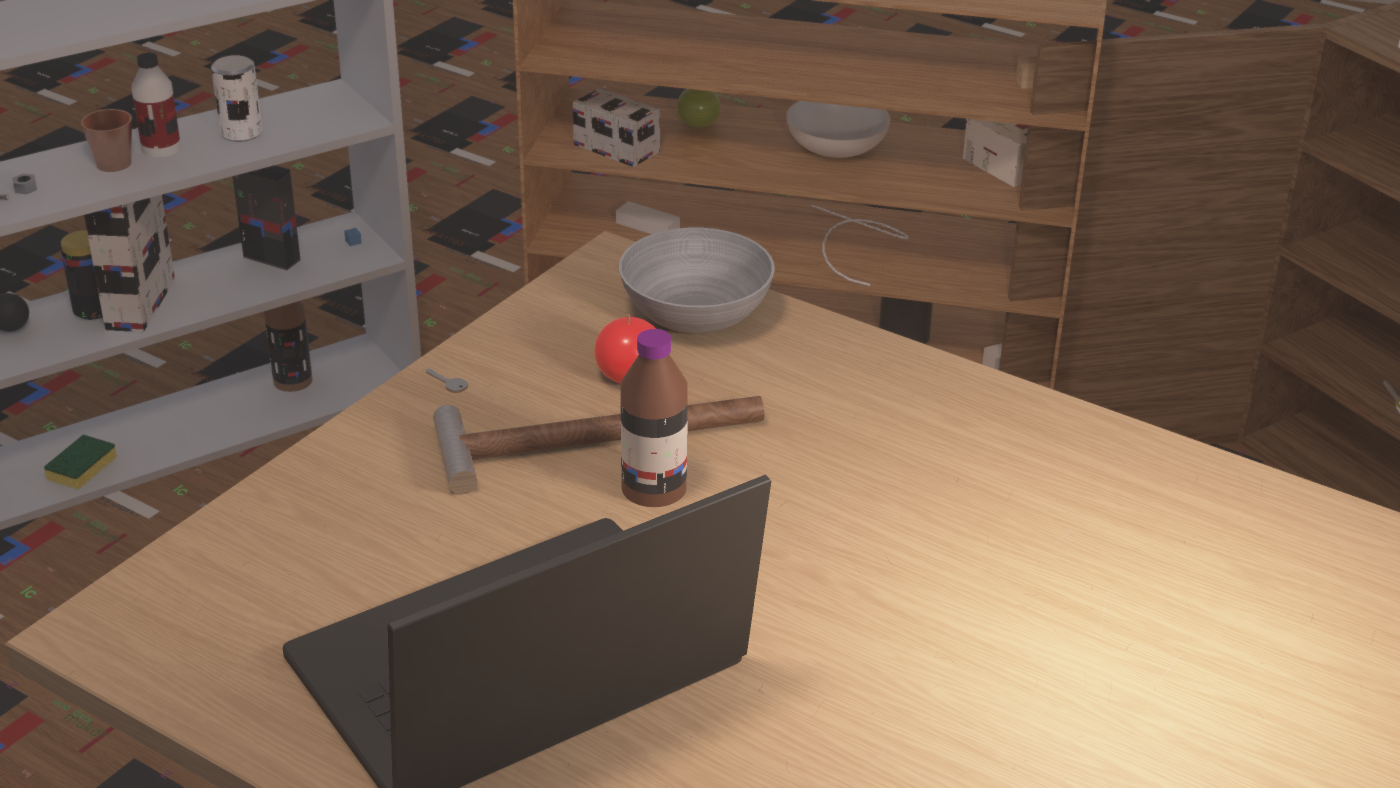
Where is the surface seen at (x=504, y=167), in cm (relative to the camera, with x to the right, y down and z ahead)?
(-41.4, -48.0, 418.6)

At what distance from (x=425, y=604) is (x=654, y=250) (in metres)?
0.577

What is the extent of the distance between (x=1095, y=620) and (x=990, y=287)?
4.991 feet

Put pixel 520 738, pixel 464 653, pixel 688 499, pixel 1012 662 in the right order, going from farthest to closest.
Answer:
pixel 688 499 → pixel 1012 662 → pixel 520 738 → pixel 464 653

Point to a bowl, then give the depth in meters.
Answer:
[696,278], 2.129 meters

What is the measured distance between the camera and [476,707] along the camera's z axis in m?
1.472

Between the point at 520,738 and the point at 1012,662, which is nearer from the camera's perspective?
the point at 520,738

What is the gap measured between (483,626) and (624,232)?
1.928m

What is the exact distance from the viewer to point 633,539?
4.787 ft

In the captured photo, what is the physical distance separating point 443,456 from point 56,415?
5.878ft

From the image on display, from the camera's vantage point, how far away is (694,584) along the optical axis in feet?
5.046

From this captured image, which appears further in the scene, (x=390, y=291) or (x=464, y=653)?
(x=390, y=291)

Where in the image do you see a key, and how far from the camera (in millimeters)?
(450, 383), 1975 millimeters

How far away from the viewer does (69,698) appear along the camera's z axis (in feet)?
5.360

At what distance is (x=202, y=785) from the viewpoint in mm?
2698

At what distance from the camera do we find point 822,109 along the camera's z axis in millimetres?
3250

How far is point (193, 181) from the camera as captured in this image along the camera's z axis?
3.038m

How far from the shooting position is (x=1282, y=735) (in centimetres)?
158.2

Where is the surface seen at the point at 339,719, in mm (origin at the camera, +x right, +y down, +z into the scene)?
(-286, 258, 1566)
